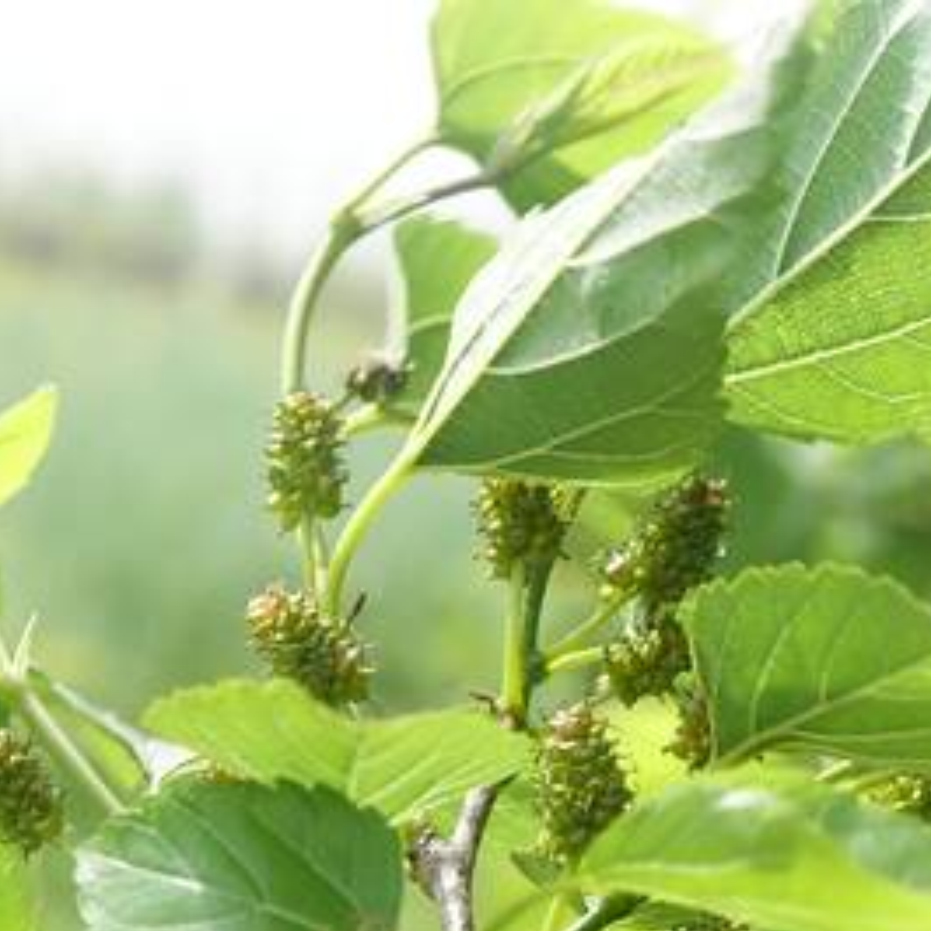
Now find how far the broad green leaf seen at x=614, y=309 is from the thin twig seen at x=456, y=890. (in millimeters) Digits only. 69
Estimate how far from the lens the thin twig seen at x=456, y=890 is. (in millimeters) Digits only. 458
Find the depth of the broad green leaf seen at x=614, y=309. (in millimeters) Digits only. 441
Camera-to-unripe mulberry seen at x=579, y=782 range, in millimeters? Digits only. 442
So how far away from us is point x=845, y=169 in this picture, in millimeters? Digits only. 459
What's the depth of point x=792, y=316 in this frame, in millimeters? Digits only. 468
